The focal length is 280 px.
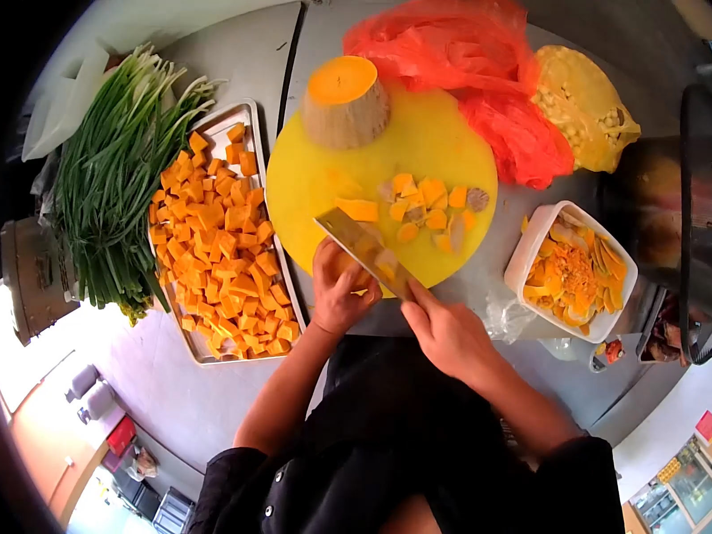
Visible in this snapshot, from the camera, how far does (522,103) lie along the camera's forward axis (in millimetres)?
352

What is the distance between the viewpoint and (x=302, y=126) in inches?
16.85

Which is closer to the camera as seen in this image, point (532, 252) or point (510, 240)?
point (532, 252)

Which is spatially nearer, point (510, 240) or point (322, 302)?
point (322, 302)

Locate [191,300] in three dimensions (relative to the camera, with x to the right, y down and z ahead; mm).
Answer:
(-390, 70, 555)

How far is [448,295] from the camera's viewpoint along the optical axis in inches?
21.19

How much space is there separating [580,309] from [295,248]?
56.3cm

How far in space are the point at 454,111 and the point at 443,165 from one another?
114mm

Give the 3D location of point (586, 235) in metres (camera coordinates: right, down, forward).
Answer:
(0.453, -0.073, 0.403)

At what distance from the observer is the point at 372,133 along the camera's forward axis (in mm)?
417

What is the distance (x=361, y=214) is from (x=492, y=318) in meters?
0.342

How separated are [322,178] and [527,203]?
455 millimetres

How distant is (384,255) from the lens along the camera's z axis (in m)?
0.382

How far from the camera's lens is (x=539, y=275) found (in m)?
0.427

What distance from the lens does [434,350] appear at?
292 millimetres

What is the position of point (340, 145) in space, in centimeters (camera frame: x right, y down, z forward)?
(-3.2, -20.5, 43.2)

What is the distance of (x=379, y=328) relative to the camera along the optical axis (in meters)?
0.565

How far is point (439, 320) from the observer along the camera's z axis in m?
0.296

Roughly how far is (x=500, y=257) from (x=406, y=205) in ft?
0.751

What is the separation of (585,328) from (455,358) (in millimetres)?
463

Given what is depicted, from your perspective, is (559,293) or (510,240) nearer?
(559,293)
